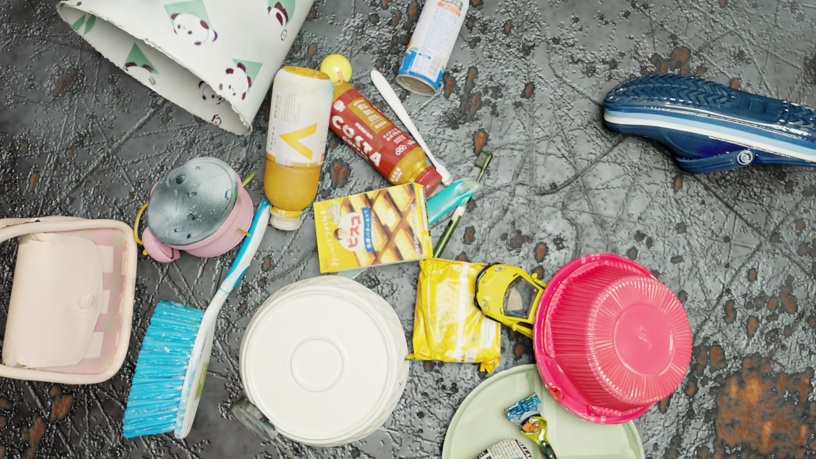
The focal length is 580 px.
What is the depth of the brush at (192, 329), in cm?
70.9
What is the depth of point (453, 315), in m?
0.666
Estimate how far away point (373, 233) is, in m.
0.674
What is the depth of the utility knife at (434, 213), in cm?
71.7
